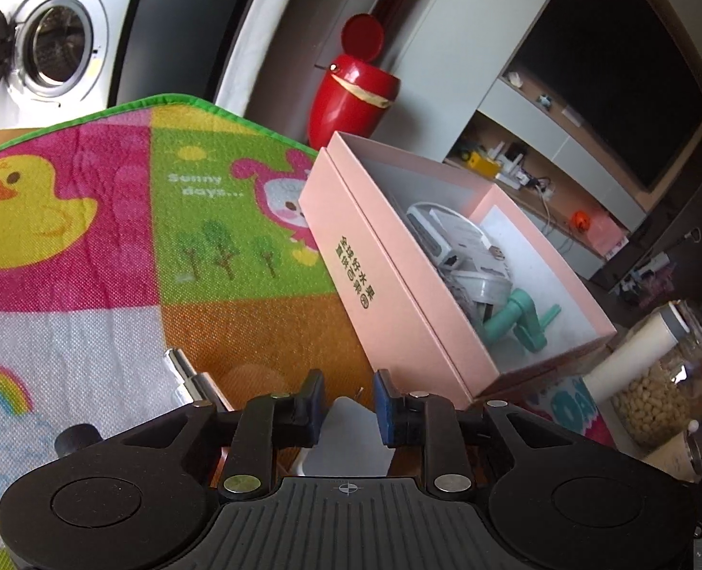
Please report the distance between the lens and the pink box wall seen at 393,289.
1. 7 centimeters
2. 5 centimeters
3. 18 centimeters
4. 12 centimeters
3. 18 centimeters
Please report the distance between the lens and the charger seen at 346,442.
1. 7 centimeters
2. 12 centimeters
2. 12 centimeters
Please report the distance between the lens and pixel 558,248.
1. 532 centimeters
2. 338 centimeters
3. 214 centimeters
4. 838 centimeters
3. 214 centimeters
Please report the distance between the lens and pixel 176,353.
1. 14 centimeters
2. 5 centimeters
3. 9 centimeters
1. 14 centimeters
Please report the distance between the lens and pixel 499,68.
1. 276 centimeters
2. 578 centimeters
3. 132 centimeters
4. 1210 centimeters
3. 132 centimeters
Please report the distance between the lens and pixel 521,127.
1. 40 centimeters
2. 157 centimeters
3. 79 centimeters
2. 157 centimeters
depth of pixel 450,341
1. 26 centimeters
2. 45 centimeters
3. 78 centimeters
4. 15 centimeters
4. 15 centimeters
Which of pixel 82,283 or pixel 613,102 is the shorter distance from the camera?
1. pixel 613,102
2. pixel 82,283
2. pixel 82,283
